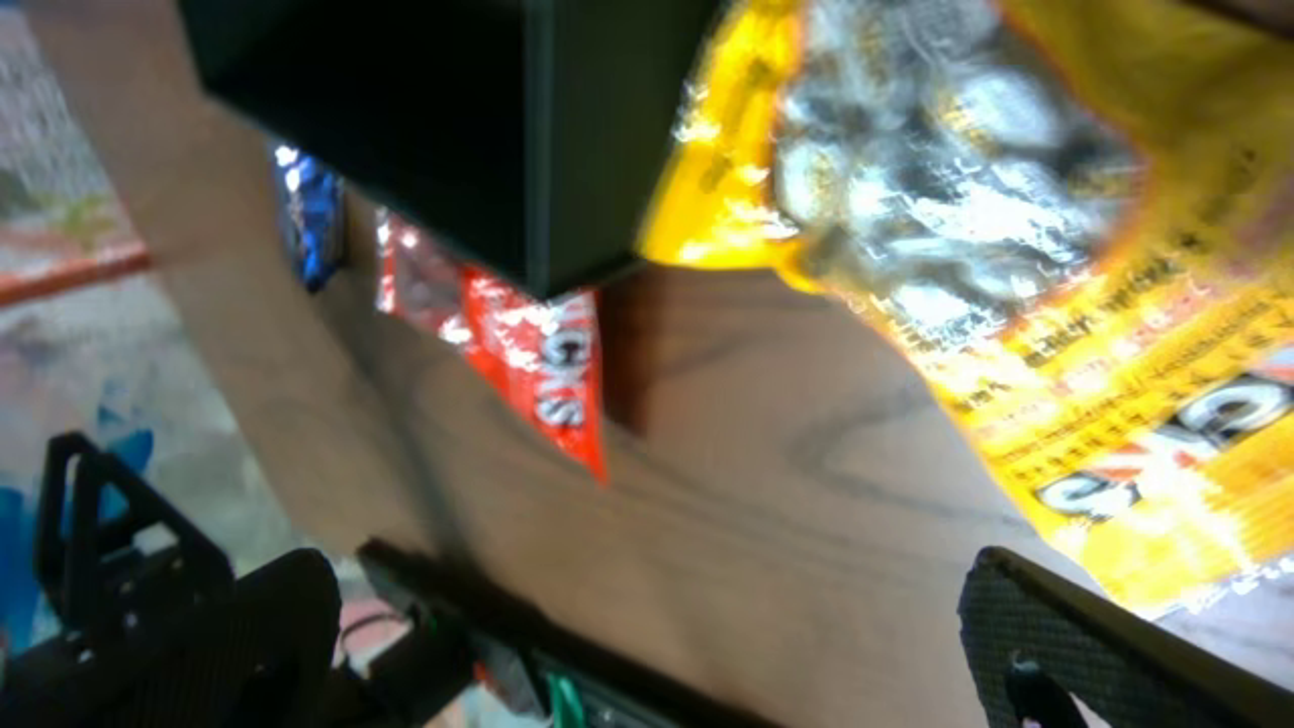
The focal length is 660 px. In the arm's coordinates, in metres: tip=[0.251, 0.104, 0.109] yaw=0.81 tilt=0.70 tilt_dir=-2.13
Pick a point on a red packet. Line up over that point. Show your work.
Red packet: at (528, 342)
Spot straight below the gripper: (893, 350)
Offset right in the image ≈ -0.134 m
Offset up in the image ≈ -0.049 m
Image right, in the arm's axes = (cos(yaw), sin(yaw)) = (cos(0.81), sin(0.81)) = (0.689, 0.724)
Image up, in the arm's axes = (-sin(yaw), cos(yaw)) = (-0.724, 0.689)
Move = offset right × image right + offset up × image up = -0.134 × (0.689, 0.724) + (-0.049) × (-0.724, 0.689) = (-0.057, -0.131) m
Goal = tip + move = (0.251, 0.104) + (-0.057, -0.131) = (0.194, -0.027) m
Distance to move = √((-0.057)² + (-0.131)²) = 0.143 m
Lined up before moving (within 0.02 m)? 0.143 ≥ 0.02, so no
